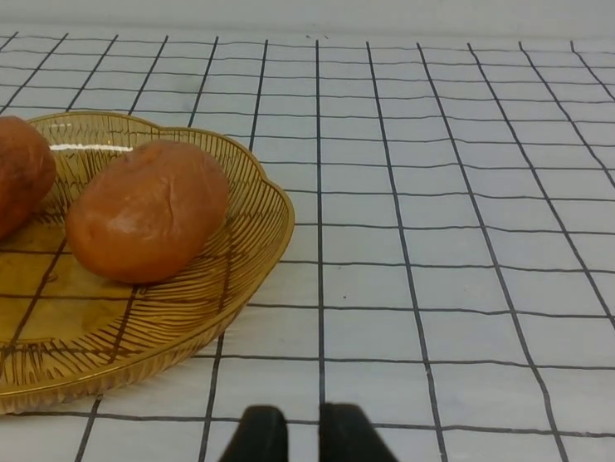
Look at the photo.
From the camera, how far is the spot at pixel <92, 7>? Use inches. 29.7 inches
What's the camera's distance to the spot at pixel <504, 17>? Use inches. 30.1 inches
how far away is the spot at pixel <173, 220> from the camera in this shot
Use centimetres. 36.4 centimetres
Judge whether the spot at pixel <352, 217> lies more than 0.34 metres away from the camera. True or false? True
